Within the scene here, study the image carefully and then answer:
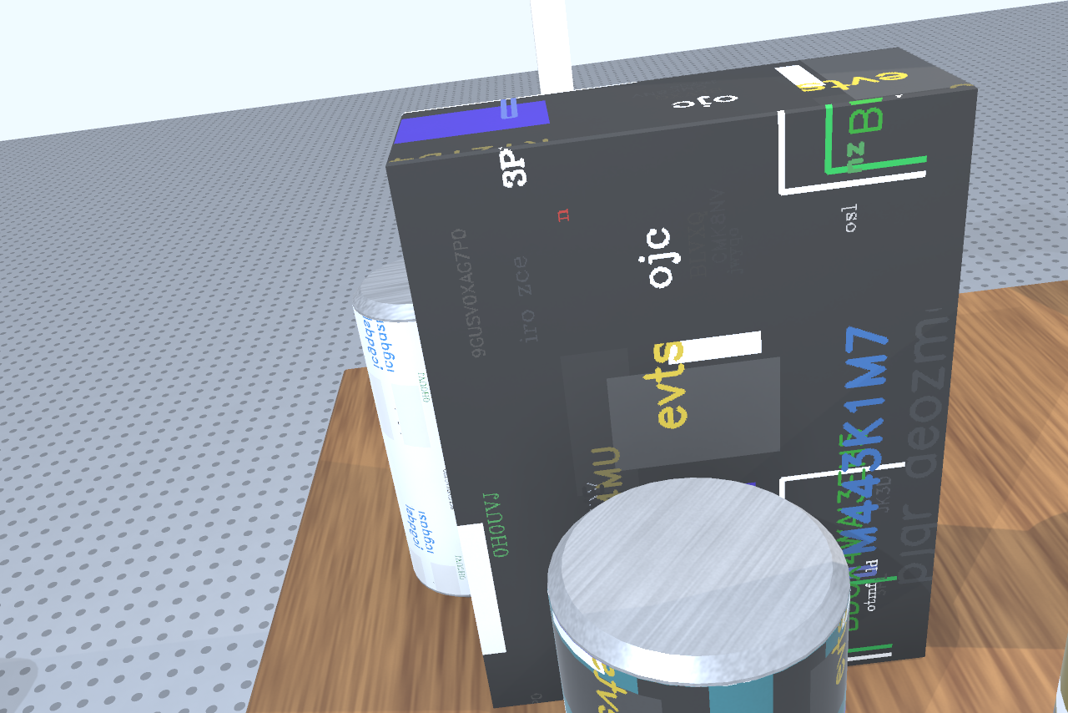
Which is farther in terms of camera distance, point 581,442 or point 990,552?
point 990,552

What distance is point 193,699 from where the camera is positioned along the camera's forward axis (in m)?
1.363

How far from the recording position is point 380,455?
50.2 centimetres

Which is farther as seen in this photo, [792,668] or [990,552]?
[990,552]

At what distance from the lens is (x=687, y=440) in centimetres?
29.6

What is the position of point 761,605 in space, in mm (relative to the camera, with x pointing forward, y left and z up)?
(223, -52, -57)

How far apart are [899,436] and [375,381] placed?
0.596ft

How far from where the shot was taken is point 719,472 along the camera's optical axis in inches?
11.89

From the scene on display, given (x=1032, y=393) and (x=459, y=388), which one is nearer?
(x=459, y=388)

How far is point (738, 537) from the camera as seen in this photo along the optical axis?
0.803 feet

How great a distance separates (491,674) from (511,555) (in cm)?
5.3

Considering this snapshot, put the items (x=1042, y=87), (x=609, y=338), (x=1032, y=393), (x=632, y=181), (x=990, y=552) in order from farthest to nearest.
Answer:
(x=1042, y=87)
(x=1032, y=393)
(x=990, y=552)
(x=609, y=338)
(x=632, y=181)

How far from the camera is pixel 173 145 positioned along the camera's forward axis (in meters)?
4.266

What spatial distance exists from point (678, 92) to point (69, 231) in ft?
11.478

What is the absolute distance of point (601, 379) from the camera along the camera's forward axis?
0.934 ft

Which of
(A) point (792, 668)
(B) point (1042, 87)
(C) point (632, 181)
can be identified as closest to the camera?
(A) point (792, 668)

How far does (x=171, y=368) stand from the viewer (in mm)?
2303

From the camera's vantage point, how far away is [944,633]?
35.2 cm

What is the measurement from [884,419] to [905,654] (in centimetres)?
10.1

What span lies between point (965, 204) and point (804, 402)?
0.071 metres

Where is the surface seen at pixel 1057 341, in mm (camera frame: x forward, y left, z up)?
(520, -280, 8)

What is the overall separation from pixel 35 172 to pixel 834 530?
177.57 inches

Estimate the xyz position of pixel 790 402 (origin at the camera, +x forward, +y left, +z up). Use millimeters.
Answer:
(291, -77, -14)
